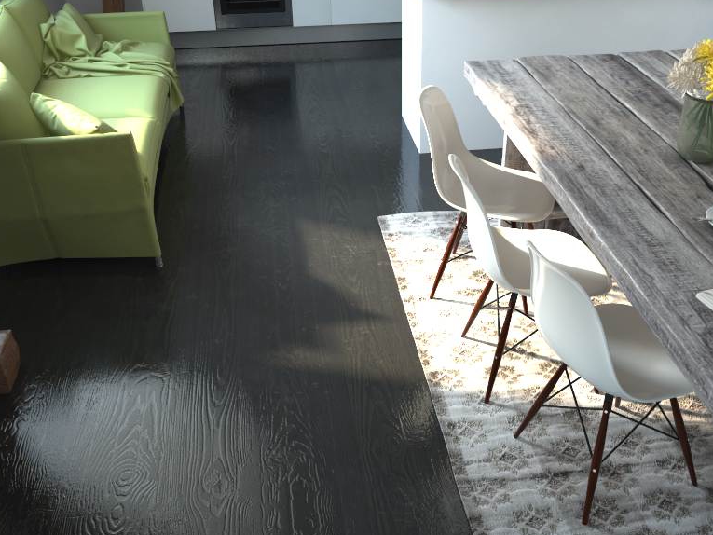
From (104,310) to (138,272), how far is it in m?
0.30

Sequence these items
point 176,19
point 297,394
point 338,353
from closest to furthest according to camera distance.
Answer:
point 297,394
point 338,353
point 176,19

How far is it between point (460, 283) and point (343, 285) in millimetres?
490

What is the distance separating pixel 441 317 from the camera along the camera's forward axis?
3223 mm

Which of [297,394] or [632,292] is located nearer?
[632,292]

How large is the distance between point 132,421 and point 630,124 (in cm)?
196

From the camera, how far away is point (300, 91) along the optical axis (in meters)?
5.59

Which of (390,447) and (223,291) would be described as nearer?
(390,447)

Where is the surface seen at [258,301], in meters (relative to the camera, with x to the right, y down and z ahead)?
(-0.40, 0.14, 3.37)

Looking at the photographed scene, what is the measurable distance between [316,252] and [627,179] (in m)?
1.61

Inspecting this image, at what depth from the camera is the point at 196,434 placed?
2.69 meters

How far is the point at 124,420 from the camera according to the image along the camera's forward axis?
2.76 meters

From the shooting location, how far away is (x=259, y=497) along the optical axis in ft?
8.04

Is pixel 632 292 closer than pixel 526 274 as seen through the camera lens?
Yes

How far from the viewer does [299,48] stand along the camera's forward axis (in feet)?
21.3

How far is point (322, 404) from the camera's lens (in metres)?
2.80

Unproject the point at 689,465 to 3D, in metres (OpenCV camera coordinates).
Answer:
(0.98, 0.58, 2.39)

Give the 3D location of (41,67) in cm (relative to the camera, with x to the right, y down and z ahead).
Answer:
(-169, -107, 453)

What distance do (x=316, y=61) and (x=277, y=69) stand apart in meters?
0.33

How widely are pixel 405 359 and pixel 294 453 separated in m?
0.60

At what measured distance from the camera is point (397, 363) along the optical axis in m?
2.98

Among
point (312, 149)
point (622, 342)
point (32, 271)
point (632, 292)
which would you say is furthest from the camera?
point (312, 149)

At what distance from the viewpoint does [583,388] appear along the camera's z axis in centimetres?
282
